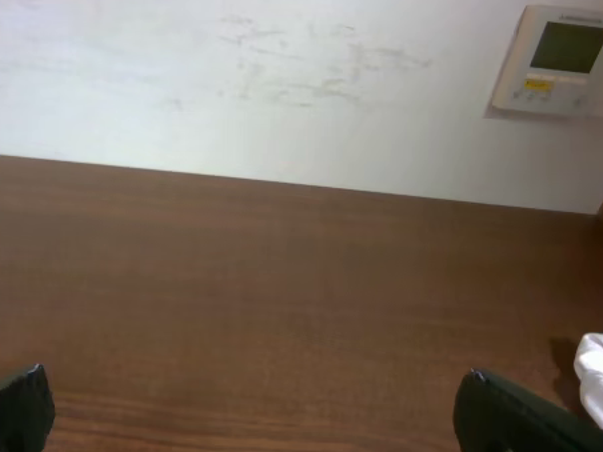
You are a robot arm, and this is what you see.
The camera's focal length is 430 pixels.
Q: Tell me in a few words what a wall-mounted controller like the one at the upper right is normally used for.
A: Controlling heating or air conditioning.
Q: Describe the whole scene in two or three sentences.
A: A mostly bare, dark brown wooden surface fills the lower part of the view, with a scuffed white wall behind it. A pale control unit with a dark screen is at the upper right, and a white object is partly visible at the right edge. Dark gripper fingers show in the two lower corners.
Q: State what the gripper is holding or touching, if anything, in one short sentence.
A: The gripper does not appear to be holding anything.
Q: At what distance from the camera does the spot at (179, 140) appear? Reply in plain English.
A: In this image, the depth of the spot at (179, 140) is roughly 58.6 centimetres.
